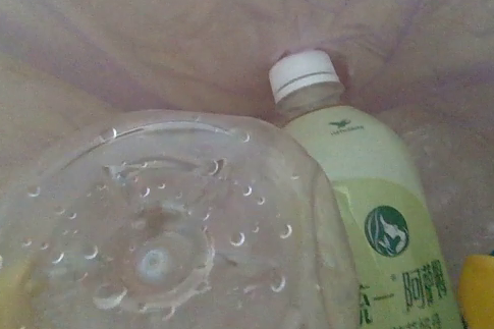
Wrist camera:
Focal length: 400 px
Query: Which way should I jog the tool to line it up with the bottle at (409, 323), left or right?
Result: right
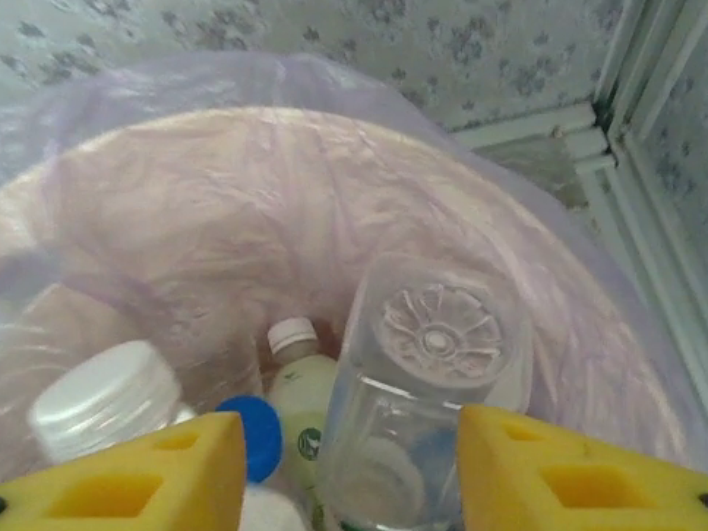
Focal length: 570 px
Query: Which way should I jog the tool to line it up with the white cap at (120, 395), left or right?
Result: left
